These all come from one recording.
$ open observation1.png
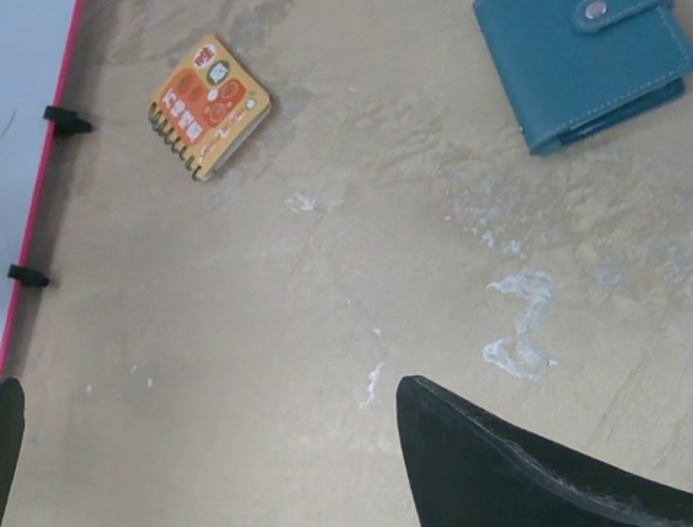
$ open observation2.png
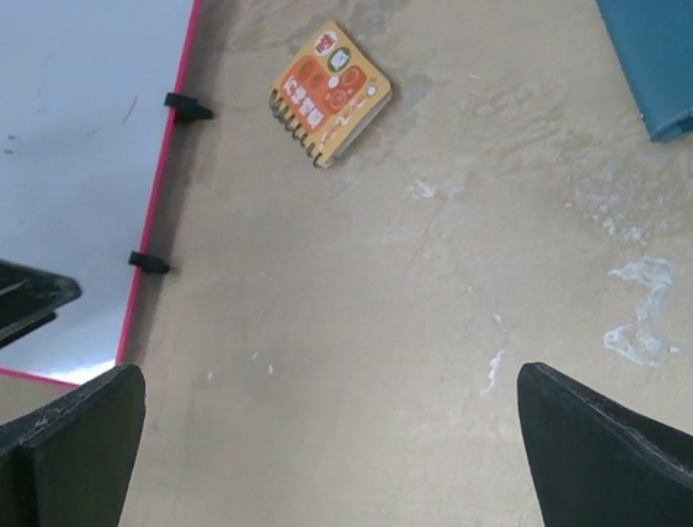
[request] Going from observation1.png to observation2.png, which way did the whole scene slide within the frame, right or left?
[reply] Right
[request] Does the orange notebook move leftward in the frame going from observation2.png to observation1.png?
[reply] Yes
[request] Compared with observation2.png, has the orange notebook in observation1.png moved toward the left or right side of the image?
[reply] Left
